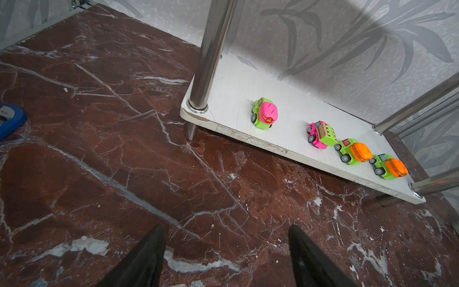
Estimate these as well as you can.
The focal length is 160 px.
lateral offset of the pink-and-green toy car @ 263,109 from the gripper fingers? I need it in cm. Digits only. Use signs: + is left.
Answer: -5.3
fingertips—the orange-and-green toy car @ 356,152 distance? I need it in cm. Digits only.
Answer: 28.1
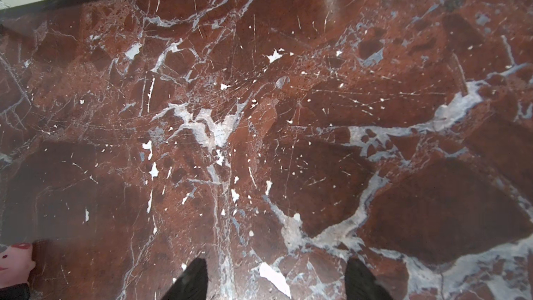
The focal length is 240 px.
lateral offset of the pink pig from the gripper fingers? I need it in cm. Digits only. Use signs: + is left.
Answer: +23.7
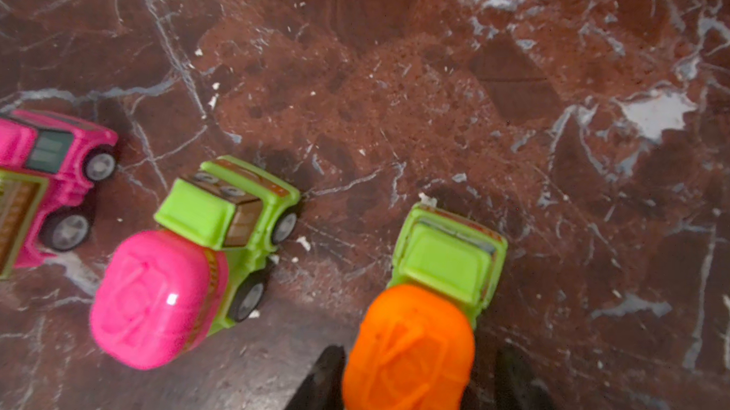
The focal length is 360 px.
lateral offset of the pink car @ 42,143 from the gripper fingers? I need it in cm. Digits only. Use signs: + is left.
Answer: +11.2
